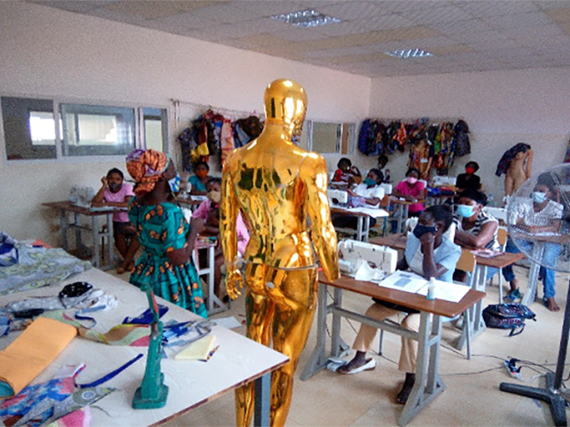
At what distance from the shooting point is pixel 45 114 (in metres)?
5.36

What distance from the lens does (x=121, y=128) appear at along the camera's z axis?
605 centimetres

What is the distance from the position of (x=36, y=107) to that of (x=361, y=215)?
404 centimetres

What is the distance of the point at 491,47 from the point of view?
6.22 meters

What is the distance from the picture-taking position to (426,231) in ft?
9.04

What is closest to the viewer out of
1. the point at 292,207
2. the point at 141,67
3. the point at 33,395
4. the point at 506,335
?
the point at 33,395

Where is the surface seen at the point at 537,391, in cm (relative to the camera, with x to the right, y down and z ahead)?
(155, 109, 266)

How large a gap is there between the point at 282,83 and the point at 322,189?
47cm

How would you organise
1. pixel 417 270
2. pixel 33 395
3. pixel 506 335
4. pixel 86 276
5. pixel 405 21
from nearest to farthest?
pixel 33 395
pixel 86 276
pixel 417 270
pixel 506 335
pixel 405 21

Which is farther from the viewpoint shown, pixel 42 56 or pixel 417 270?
pixel 42 56

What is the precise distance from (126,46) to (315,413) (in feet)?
16.8

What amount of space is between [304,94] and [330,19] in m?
3.79

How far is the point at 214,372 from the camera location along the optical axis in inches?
57.4

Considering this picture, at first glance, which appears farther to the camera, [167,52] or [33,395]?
[167,52]

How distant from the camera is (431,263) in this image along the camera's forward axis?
2714 millimetres

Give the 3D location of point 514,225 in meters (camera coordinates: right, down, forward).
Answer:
(1.33, 0.07, 2.52)

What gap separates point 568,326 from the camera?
2478mm

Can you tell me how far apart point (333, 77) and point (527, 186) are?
686cm

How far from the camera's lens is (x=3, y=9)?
4.77 meters

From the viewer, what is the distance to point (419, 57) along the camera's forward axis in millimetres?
7311

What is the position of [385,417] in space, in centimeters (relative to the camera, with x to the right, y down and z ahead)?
(57, 115, 246)

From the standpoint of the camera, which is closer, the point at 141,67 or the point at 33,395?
the point at 33,395

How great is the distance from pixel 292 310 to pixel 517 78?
7.82m
